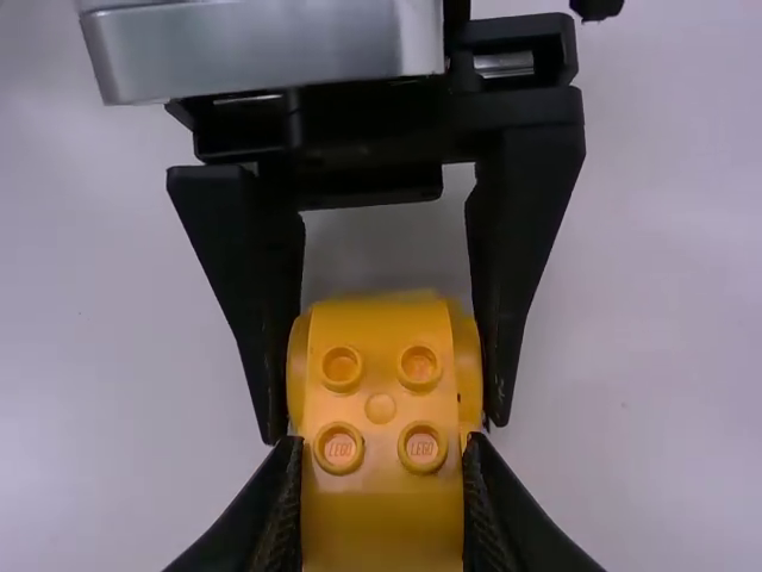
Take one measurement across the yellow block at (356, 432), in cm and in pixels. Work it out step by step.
Actual size ≈ 3.5 cm
Opposite edges: (295, 432), (469, 432)
Size in the image = 469 - 295 = 174 px
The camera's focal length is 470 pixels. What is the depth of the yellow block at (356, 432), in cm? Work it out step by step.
Distance from the camera = focal length · actual size / size in the image = 470 · 3.5 / 174 = 9.5 cm
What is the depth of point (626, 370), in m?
0.15
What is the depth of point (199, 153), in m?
0.11
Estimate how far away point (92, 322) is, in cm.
17.2
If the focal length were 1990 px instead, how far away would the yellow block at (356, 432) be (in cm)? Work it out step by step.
Distance from the camera = focal length · actual size / size in the image = 1990 · 3.5 / 174 = 40.0 cm
